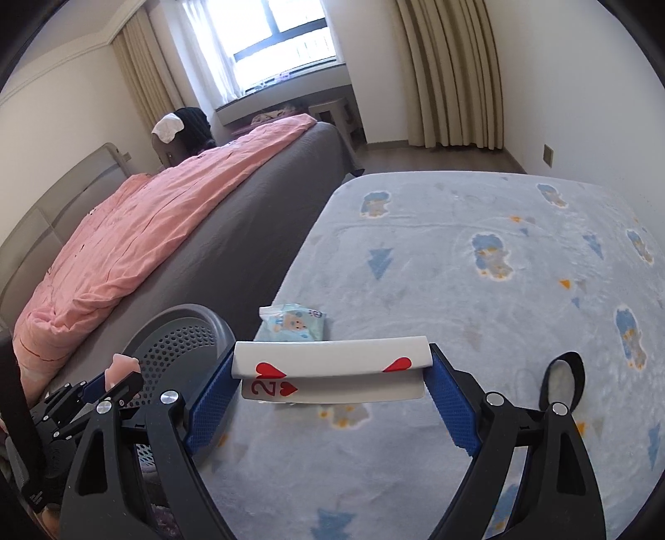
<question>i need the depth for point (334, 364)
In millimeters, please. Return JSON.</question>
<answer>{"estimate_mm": 100}</answer>
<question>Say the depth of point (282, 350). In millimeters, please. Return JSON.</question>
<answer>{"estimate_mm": 103}</answer>
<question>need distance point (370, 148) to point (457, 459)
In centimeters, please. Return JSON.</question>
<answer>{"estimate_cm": 208.7}</answer>
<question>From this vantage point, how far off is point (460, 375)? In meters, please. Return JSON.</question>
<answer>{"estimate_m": 0.080}</answer>
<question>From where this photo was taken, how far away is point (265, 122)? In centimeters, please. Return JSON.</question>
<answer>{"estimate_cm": 188.4}</answer>
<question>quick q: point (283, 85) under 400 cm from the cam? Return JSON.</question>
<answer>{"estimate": true}</answer>
